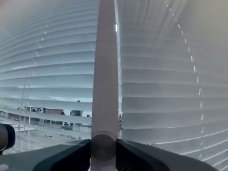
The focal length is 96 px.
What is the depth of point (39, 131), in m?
0.15
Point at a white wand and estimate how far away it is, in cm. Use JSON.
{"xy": [105, 91], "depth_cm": 11.6}
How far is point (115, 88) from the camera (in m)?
0.12
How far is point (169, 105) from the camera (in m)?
0.14
